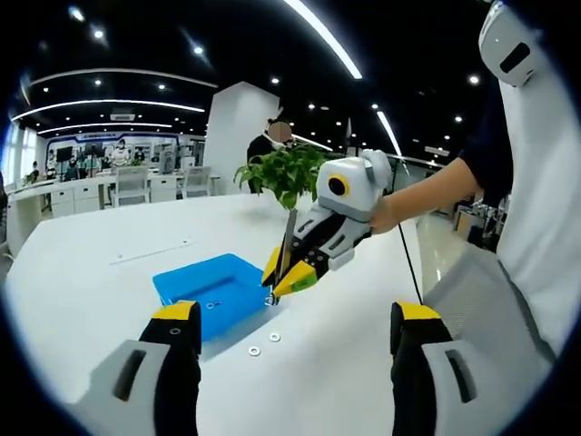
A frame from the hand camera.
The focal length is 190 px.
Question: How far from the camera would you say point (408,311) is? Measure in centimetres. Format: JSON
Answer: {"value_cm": 8.4}

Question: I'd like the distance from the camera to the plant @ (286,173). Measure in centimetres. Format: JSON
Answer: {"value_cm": 71.8}

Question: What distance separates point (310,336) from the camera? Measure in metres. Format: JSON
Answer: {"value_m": 0.239}

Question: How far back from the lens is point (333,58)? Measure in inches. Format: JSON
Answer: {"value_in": 85.9}

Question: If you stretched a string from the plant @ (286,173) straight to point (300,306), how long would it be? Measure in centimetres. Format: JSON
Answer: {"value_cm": 52.4}

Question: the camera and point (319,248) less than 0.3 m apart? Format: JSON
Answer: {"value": true}

